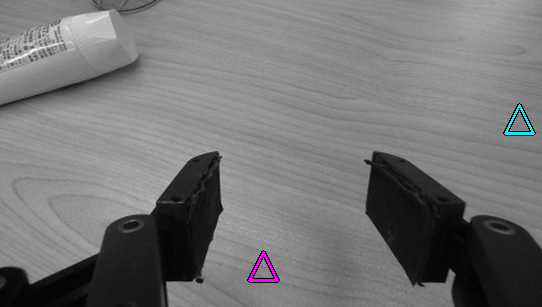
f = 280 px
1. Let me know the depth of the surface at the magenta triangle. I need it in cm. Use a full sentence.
By my estimate, the surface at the magenta triangle is 12.9cm from the camera.
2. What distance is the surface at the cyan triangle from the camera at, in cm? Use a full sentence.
From the lens, the surface at the cyan triangle is about 17.0cm away.
